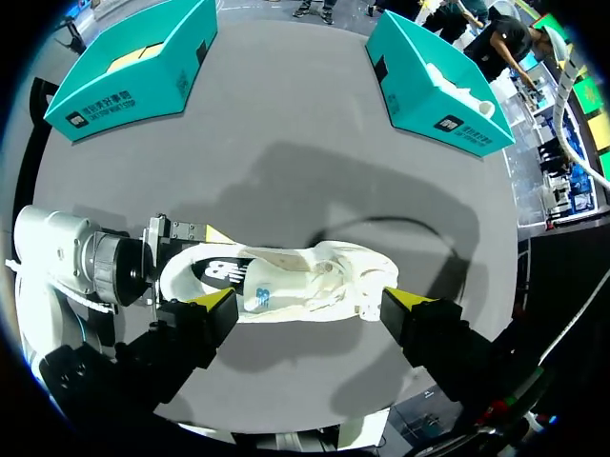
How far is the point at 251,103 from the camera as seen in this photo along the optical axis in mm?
297

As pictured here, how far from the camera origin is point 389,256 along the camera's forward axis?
31.0cm

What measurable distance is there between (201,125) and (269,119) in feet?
0.379

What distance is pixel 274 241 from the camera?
10.89 inches

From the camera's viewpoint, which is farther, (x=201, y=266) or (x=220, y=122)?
(x=220, y=122)

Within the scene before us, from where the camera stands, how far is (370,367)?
27.7 centimetres

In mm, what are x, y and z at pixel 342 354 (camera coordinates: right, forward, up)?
(54, 272, -220)

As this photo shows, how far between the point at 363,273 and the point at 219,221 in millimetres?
202

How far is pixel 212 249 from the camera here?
0.181 meters

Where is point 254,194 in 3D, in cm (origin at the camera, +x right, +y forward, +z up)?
(-7.9, 27.9, 3.5)

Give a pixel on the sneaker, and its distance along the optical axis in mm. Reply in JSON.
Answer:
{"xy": [287, 281], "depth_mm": 189}

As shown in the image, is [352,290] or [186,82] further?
[186,82]

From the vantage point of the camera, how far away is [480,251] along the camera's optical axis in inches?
14.58

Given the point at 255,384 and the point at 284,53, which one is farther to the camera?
the point at 284,53

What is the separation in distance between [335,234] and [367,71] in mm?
385

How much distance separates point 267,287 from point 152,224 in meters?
0.148

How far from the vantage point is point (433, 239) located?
33.5 cm

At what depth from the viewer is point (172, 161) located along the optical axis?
0.845ft
